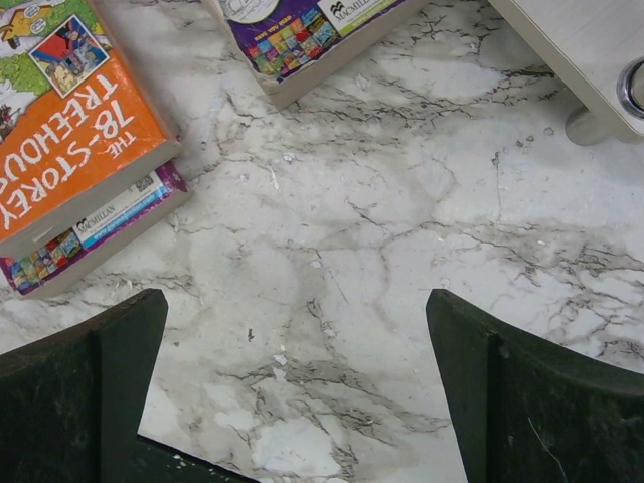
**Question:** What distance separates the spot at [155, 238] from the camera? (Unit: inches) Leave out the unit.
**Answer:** 11.9

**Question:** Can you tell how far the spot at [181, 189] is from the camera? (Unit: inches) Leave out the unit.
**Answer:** 11.2

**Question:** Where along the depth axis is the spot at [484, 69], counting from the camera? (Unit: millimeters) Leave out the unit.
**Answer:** 278

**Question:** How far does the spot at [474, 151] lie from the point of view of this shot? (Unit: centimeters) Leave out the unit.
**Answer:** 27.8

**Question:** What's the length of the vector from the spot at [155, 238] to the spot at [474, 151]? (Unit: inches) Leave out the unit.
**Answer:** 8.7

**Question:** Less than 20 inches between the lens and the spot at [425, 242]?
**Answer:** yes

